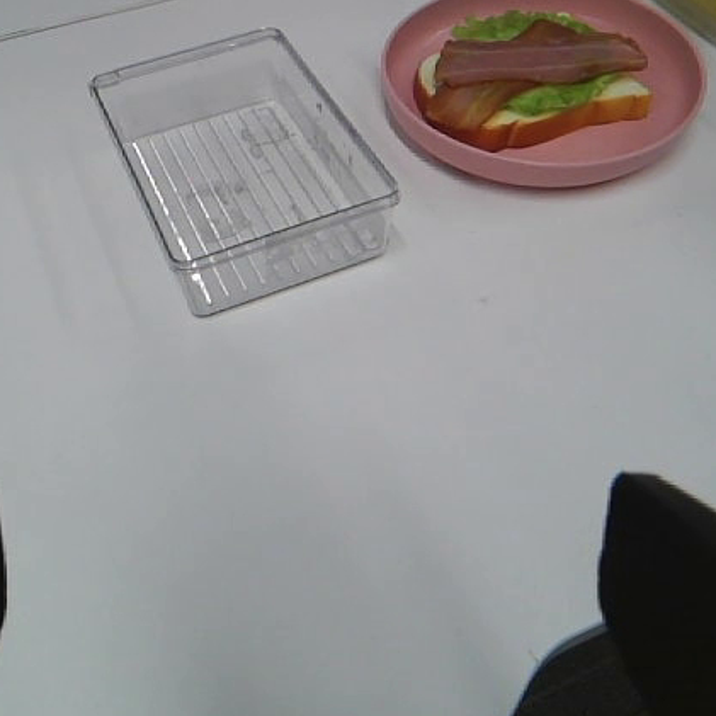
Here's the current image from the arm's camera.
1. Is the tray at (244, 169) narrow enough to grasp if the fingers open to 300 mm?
yep
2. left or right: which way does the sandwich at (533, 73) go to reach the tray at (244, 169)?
left
